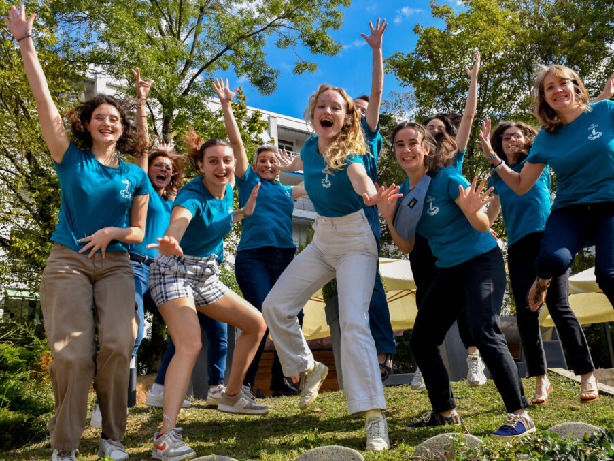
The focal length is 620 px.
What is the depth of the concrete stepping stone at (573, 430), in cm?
340.2
